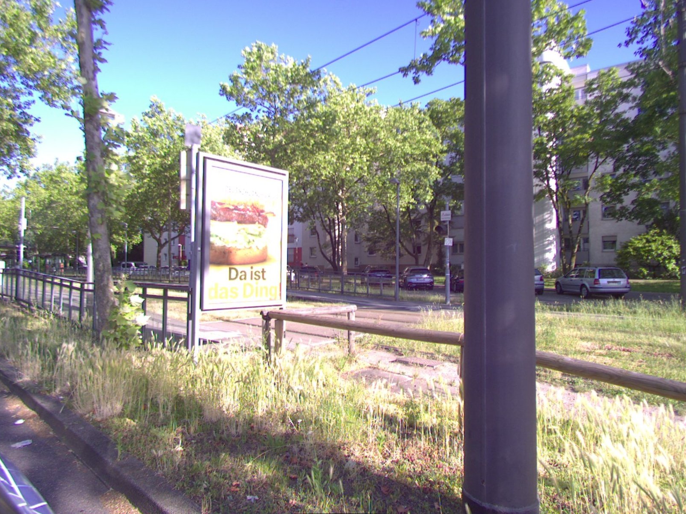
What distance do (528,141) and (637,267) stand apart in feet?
139

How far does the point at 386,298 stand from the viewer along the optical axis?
1723cm

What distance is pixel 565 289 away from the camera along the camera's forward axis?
71.2 feet

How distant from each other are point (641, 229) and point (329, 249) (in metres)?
31.0

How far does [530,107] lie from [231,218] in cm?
437

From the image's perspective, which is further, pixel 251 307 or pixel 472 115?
pixel 251 307

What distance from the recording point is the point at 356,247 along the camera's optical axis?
175ft

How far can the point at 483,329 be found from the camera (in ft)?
28.2

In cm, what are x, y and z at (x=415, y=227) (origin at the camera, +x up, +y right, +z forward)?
(300, 765, 4529)

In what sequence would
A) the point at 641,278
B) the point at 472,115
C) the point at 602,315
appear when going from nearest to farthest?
the point at 472,115 < the point at 602,315 < the point at 641,278

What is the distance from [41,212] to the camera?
47.0 m

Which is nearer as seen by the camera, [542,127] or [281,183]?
[542,127]

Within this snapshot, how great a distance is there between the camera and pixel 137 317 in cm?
542

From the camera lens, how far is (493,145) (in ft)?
6.40

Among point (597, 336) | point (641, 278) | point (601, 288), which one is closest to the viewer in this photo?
point (597, 336)

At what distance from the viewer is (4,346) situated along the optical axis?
6778mm

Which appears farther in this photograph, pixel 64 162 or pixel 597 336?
pixel 64 162

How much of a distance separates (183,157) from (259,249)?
3137mm

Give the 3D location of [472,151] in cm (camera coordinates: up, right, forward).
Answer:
(49, 62, 206)

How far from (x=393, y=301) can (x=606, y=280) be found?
1013 centimetres

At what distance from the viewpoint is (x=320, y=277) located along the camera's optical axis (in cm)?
1941

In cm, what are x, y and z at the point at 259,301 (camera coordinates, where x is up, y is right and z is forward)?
(-60, -116, 593)

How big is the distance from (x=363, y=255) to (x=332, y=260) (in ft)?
15.2
